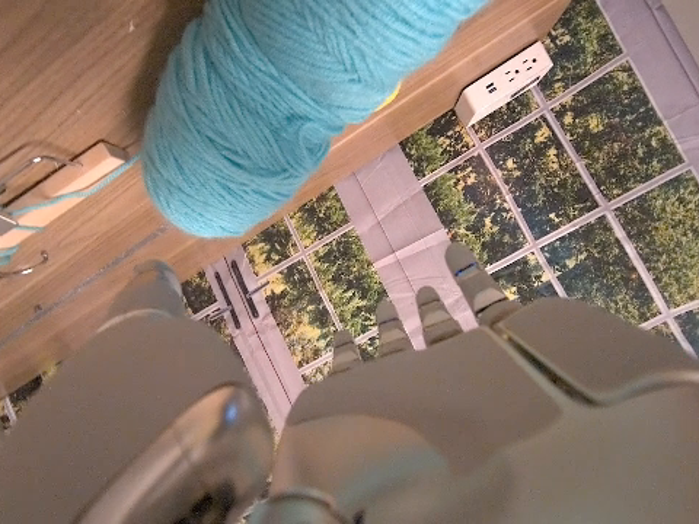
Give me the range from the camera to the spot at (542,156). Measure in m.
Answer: about 0.612 m
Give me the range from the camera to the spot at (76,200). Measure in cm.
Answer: about 26.5 cm
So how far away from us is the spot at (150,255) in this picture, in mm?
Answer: about 465 mm
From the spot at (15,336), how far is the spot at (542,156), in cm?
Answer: about 90.3 cm
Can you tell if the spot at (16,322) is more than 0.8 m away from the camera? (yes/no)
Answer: no
